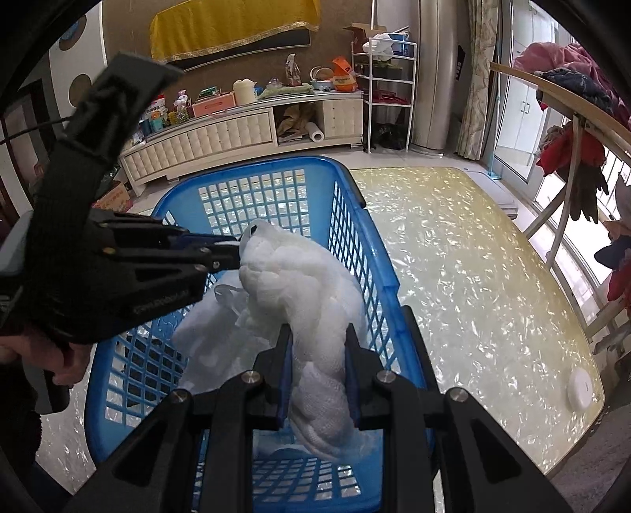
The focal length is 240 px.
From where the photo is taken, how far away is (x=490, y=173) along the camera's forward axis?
1312 millimetres

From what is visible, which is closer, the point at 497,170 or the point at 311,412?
the point at 311,412

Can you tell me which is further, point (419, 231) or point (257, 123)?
point (257, 123)

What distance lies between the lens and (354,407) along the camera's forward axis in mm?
73

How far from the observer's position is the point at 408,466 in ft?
0.132

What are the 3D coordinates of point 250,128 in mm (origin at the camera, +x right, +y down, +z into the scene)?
(-411, -873, 1270)

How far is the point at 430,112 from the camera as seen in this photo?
1.257 m

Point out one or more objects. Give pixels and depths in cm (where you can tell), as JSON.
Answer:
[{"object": "table", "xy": [473, 257], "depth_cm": 29.2}, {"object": "low cabinet", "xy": [237, 134], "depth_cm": 128.1}, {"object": "white round puck", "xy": [579, 389]}, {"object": "blue lattice laundry basket", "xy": [355, 221], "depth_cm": 15.6}, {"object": "white gauzy cloth", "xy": [300, 284], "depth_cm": 12.3}]

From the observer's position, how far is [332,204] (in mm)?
223

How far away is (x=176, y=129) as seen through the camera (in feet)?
3.677

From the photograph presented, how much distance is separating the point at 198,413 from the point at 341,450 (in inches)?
2.70

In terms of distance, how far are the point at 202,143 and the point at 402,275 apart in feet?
4.967

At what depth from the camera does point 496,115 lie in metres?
1.093

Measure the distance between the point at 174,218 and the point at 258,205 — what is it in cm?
8.7

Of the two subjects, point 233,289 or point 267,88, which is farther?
point 267,88

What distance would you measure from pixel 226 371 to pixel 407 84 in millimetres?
1745

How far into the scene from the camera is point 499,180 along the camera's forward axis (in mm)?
1282

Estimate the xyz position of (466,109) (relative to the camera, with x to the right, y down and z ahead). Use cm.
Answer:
(106.6, -113.8, 118.3)
